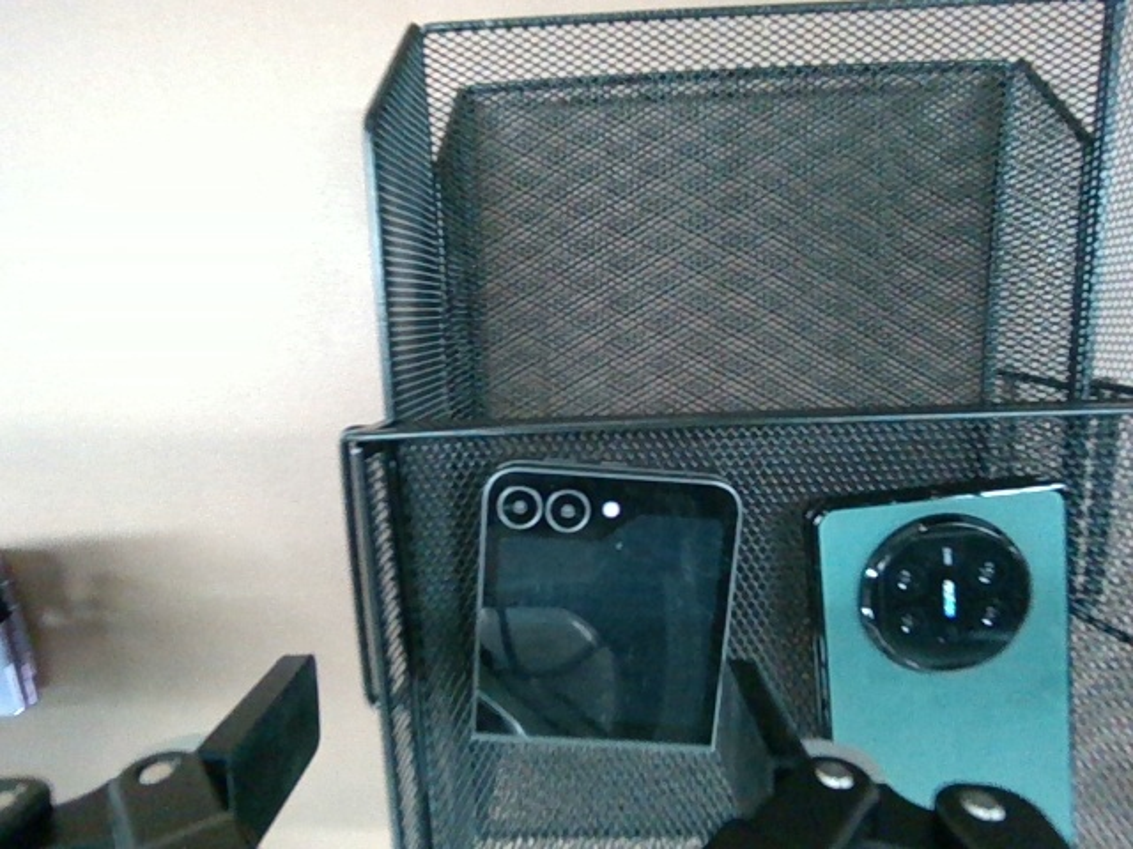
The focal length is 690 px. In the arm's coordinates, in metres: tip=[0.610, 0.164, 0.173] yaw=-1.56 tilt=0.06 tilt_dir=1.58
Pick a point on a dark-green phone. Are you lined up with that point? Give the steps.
Dark-green phone: at (948, 653)
Spot straight below the gripper: (539, 618)
Offset right in the picture ≈ 0.117 m
Offset up in the picture ≈ -0.010 m
Picture right, in the arm's axes = (cos(yaw), sin(yaw)) = (cos(-1.56), sin(-1.56)) = (0.011, -1.000)
Picture up, in the arm's axes = (-sin(yaw), cos(yaw)) = (1.000, 0.011)
Move = offset right · picture right + offset up · picture up = 0.117 · (0.011, -1.000) + (-0.010) · (1.000, 0.011) = (-0.009, -0.117) m
Target = tip + move = (0.610, 0.164) + (-0.009, -0.117) = (0.601, 0.047) m
Length of the move = √((-0.009)² + (-0.117)²) = 0.117 m
Lined up (within 0.02 m)? 0.117 ≥ 0.02, so no
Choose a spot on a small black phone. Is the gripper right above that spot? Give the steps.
Small black phone: at (611, 612)
Spot straight below the gripper: (539, 618)
Offset right in the picture ≈ 0.021 m
Offset up in the picture ≈ 0.002 m
Picture right, in the arm's axes = (cos(yaw), sin(yaw)) = (cos(-1.56), sin(-1.56)) = (0.011, -1.000)
Picture up, in the arm's axes = (-sin(yaw), cos(yaw)) = (1.000, 0.011)
Move = offset right · picture right + offset up · picture up = 0.021 · (0.011, -1.000) + 0.002 · (1.000, 0.011) = (0.002, -0.021) m
Target = tip + move = (0.610, 0.164) + (0.002, -0.021) = (0.612, 0.143) m
Length of the move = √(0.002² + (-0.021)²) = 0.021 m
Lined up (within 0.02 m)? 0.021 ≥ 0.02, so no
